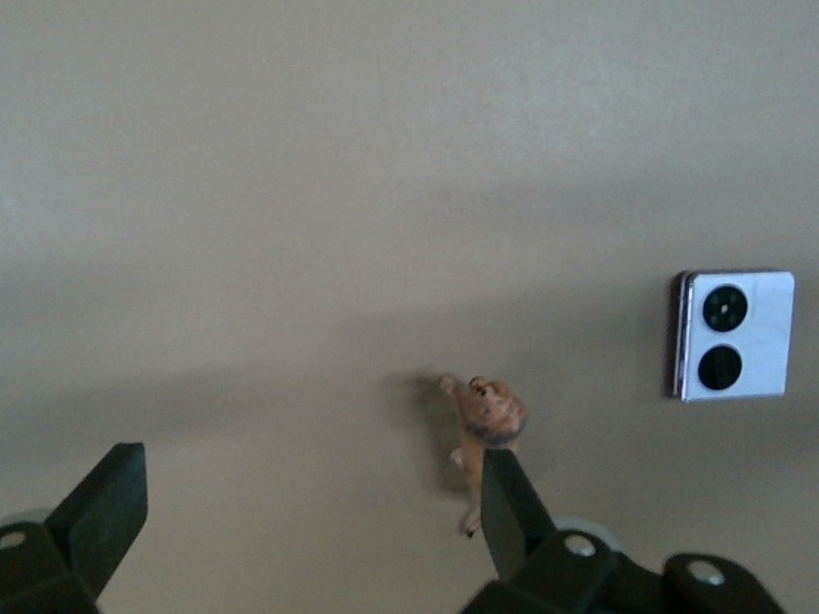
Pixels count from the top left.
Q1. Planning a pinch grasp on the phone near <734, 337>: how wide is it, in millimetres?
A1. Approximately 76 mm.

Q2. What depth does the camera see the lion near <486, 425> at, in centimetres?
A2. About 30.0 cm from the camera.

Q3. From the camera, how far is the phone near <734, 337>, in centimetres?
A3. The camera is 36.4 cm from the phone near <734, 337>.

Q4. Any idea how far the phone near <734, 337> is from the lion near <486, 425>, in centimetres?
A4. I'd say 19.0 cm.

